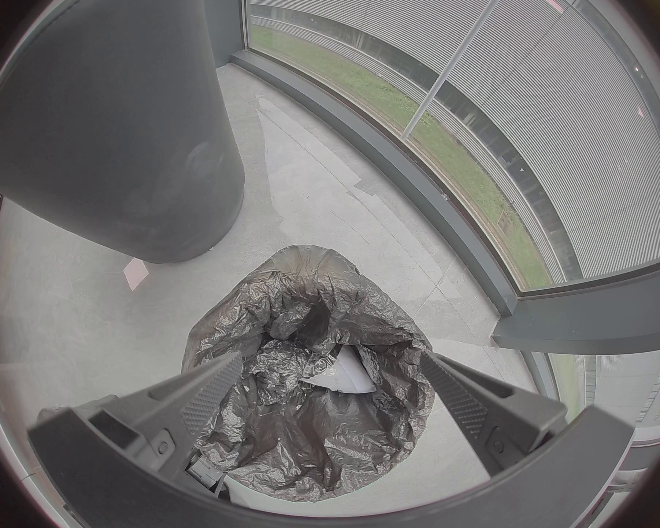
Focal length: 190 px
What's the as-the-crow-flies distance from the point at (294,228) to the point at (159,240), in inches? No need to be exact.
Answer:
10
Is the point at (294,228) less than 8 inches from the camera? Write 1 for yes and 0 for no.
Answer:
0
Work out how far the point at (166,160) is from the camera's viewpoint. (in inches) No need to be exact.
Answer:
6
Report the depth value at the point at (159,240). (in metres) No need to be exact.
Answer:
0.22
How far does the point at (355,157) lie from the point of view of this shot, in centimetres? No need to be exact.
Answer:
48
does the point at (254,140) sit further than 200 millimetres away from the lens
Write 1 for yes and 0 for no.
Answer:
1
